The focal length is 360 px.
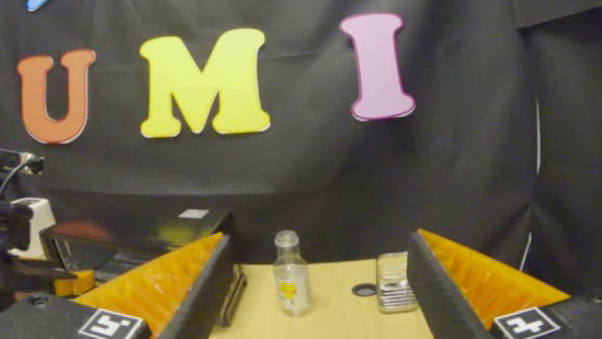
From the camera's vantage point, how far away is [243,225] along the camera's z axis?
901mm

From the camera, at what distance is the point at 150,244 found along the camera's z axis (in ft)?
1.735

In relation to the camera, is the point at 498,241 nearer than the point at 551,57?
No

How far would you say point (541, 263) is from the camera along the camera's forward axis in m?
0.769

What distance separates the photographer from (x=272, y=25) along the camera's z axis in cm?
81.5

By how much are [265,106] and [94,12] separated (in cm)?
61.4

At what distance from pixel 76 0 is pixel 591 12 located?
1360 mm

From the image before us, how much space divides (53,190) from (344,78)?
0.931 m

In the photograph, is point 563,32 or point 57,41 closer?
point 563,32

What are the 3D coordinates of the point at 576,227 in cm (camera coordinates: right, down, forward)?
(63.2, 19.7, 63.8)

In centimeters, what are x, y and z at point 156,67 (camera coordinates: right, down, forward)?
(-38.6, -28.8, 84.2)

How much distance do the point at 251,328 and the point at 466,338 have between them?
58.0 centimetres

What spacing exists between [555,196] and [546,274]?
0.248 meters

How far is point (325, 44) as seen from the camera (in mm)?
818

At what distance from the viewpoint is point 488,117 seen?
0.810 meters

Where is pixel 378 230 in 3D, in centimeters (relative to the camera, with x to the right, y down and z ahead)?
(19.7, 18.5, 89.2)

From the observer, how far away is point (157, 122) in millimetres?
866

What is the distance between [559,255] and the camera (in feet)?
2.274

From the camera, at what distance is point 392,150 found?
85.5cm

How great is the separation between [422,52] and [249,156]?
1.730 feet

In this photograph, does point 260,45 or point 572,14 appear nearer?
point 572,14
